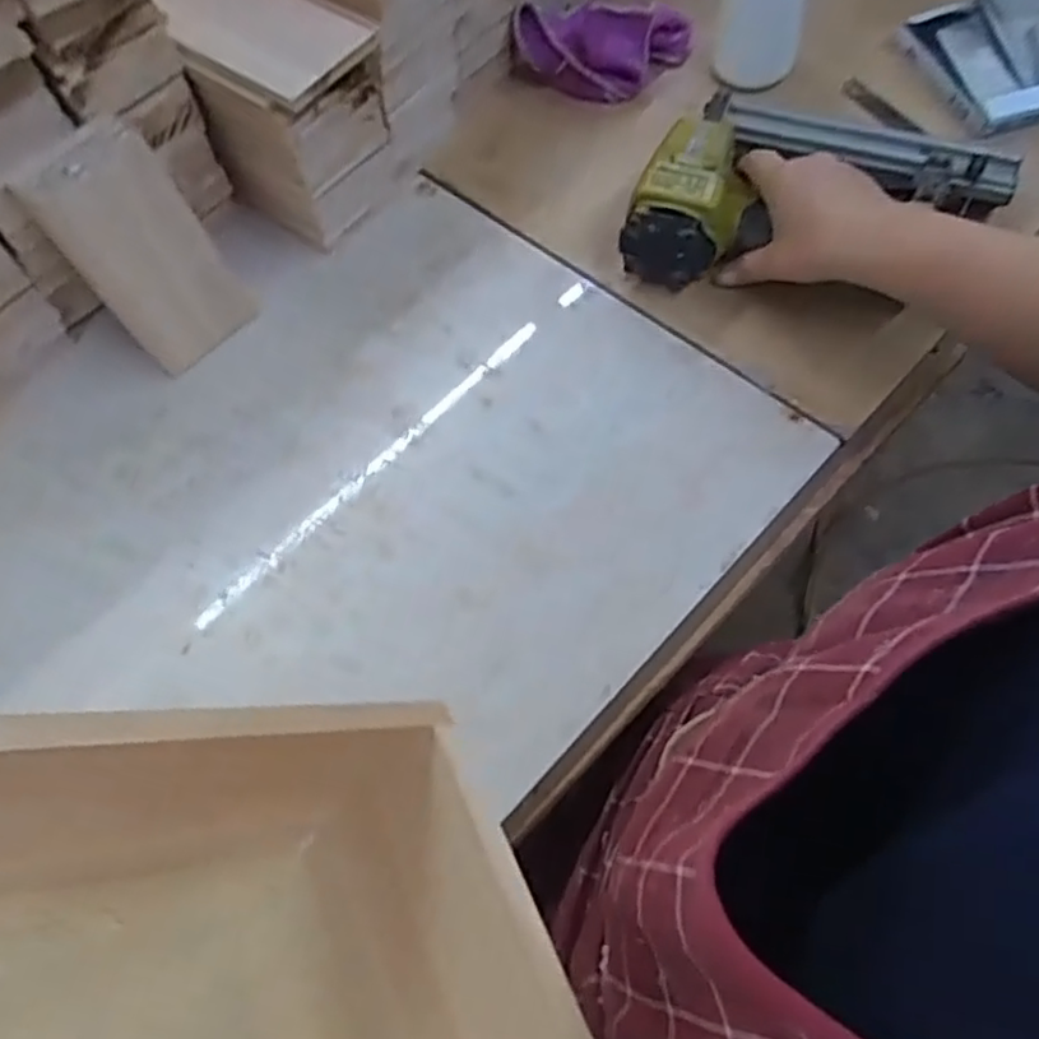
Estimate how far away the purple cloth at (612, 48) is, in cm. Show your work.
Edges: (511, 49), (691, 49)
Actual size ~ 14.0 cm
Size in the image = 691 - 511 = 180 px
Focal length ~ 820 px
Distance from the camera = focal length * actual size / size in the image = 820 * 14.0 / 180 = 63.8 cm
